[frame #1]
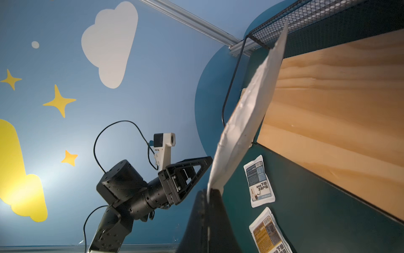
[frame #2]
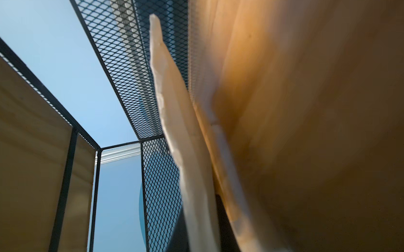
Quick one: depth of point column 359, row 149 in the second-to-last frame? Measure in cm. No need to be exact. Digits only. 14
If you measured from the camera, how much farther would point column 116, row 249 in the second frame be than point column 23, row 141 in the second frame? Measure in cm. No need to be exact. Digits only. 41
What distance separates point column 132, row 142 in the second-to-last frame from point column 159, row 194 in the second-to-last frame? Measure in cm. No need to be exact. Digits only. 37
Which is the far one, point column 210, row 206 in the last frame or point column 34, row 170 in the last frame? point column 34, row 170 in the last frame
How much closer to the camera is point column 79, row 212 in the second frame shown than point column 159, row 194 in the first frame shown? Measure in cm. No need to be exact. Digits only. 11
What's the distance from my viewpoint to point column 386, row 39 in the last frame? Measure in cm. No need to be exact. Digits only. 3
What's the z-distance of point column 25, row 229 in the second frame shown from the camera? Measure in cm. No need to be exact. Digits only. 12
